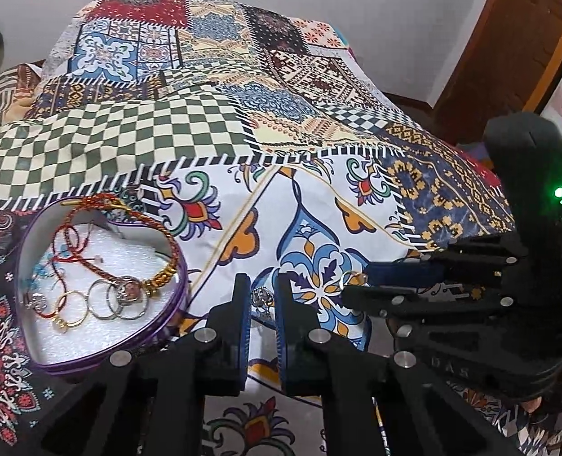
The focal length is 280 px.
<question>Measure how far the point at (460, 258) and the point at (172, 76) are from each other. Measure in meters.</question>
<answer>0.439 m.</answer>
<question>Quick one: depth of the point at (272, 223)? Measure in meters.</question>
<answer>0.181 m.</answer>
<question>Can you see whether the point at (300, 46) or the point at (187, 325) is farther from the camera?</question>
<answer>The point at (300, 46).</answer>
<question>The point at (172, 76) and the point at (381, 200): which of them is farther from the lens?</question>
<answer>The point at (172, 76).</answer>
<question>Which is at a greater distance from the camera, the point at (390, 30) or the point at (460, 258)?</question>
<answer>The point at (390, 30).</answer>
